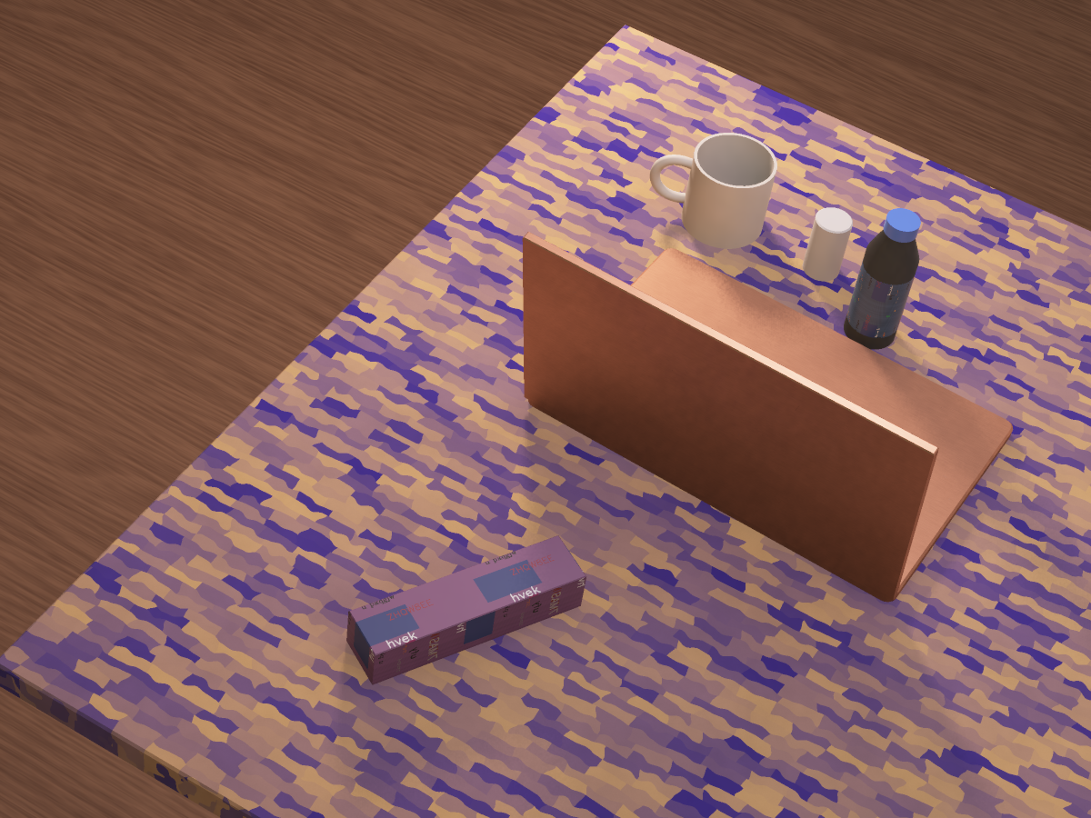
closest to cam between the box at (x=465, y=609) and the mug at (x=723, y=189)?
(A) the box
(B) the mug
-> A
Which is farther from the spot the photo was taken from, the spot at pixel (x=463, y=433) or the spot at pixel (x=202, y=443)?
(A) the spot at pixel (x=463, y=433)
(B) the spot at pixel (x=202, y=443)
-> B
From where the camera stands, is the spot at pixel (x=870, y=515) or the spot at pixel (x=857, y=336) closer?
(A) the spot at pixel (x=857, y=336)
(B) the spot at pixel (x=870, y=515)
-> B
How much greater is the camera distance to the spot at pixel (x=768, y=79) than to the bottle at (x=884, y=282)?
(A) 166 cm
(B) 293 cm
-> A
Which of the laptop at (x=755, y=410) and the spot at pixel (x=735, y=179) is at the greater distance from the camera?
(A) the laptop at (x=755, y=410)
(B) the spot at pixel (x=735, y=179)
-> B
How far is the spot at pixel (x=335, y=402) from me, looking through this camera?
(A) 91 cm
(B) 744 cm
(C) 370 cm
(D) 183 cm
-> D
